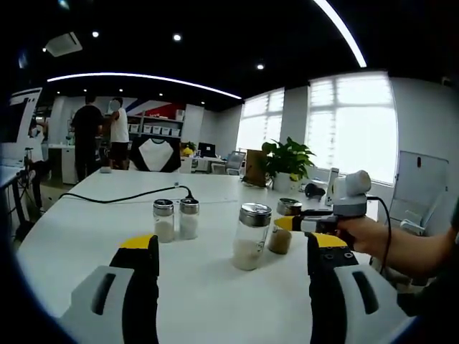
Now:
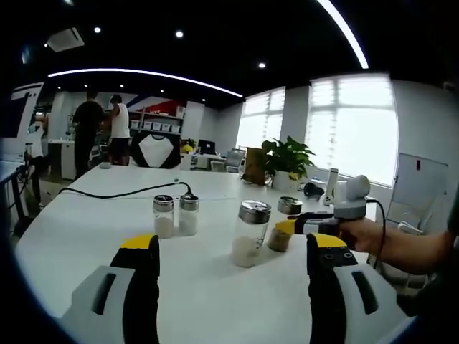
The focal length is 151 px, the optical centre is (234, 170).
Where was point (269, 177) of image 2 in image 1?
[269, 179]
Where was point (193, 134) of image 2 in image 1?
[193, 137]
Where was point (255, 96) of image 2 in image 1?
[254, 98]
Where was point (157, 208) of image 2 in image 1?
[157, 213]
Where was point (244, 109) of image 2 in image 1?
[244, 111]
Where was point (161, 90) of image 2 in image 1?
[160, 94]
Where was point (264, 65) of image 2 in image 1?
[262, 67]
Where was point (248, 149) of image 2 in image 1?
[248, 151]
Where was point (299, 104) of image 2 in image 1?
[298, 105]
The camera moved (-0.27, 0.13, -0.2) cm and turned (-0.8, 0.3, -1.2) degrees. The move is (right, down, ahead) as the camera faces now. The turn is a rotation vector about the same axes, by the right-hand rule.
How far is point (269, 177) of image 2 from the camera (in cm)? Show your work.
Match in image 1: (269, 179)
Lens distortion: small
Without the rotation = (269, 179) rotated by (0.8, -0.3, 1.2) degrees = (268, 178)
Shift in x = 268 − 269 = -1 px, too small to triangulate
Depth ≈ 103.1 cm
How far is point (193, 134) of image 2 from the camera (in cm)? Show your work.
Match in image 1: (193, 137)
Lens distortion: small
Without the rotation = (193, 137) rotated by (0.8, -0.3, 1.2) degrees = (193, 134)
Shift in x = 193 − 193 = 0 px, too small to triangulate
Depth ≈ 486.7 cm
